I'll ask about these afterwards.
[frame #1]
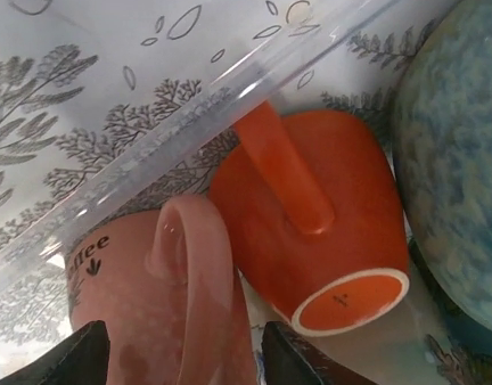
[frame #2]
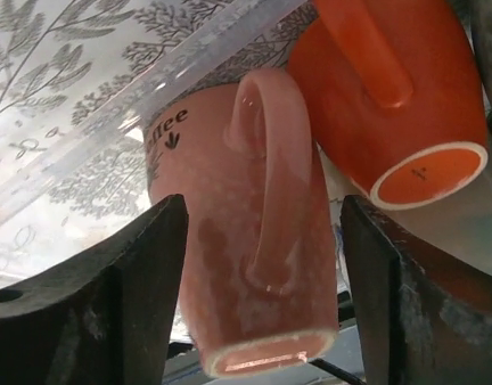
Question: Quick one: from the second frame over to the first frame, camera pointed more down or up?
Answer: Up

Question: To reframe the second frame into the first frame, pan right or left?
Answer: Right

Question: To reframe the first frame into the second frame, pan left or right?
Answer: Left

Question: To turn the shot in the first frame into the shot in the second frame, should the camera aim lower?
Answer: Yes

